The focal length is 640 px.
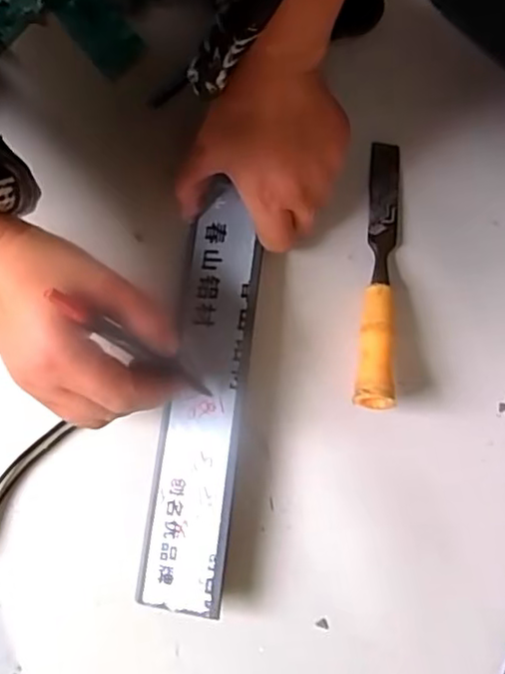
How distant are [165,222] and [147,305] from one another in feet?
0.353

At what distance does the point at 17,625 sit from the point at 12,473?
0.291 ft

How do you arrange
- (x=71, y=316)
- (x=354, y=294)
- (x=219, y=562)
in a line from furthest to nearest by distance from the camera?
(x=354, y=294), (x=219, y=562), (x=71, y=316)

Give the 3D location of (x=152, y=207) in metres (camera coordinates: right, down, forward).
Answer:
(-0.071, -0.093, 0.441)

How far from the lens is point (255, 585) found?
414 mm

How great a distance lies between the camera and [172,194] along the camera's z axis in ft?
1.444

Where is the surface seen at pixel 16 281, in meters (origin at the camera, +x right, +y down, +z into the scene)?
(-0.123, -0.031, 0.329)

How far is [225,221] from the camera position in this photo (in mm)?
432

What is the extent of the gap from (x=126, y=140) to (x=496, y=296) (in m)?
0.289

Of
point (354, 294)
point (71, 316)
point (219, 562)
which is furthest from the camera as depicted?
point (354, 294)

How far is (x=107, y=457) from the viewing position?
1.371 feet

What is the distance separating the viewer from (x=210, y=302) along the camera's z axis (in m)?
0.424

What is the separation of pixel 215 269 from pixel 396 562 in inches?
8.42

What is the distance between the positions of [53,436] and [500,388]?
29.9 cm

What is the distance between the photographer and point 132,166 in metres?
0.451

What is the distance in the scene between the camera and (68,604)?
1.346 ft

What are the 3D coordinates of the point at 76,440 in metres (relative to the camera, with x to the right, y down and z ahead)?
(-0.114, 0.064, 0.418)

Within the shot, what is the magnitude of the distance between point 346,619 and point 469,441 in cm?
13.5

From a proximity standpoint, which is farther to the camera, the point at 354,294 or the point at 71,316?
the point at 354,294

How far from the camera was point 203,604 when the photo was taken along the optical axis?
393 mm

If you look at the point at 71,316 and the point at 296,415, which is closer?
the point at 71,316

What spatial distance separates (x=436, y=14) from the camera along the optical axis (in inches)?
19.49

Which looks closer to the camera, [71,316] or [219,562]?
[71,316]
